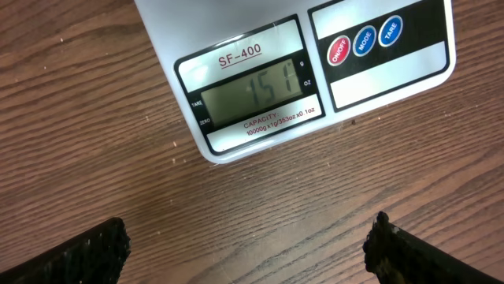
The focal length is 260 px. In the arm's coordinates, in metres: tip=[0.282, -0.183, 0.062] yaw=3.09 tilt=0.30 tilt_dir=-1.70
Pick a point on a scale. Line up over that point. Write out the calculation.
Scale: at (315, 72)
Going straight down, the gripper lands at: (249, 178)
Offset right in the picture ~ 0.035 m
Offset up in the picture ~ 0.065 m
Picture right, in the arm's axes = (cos(yaw), sin(yaw)) = (cos(3.09), sin(3.09)) = (-0.999, 0.052)
Picture up, in the arm's axes = (-sin(yaw), cos(yaw)) = (-0.052, -0.999)
Move = offset right * picture right + offset up * picture up = 0.035 * (-0.999, 0.052) + 0.065 * (-0.052, -0.999) = (-0.038, -0.063) m
New position = tip + move = (0.282, -0.183) + (-0.038, -0.063) = (0.244, -0.246) m
Length of the move = sqrt((-0.038)**2 + (-0.063)**2) = 0.074 m
Lined up to begin with (within 0.02 m)? 0.074 >= 0.02, so no
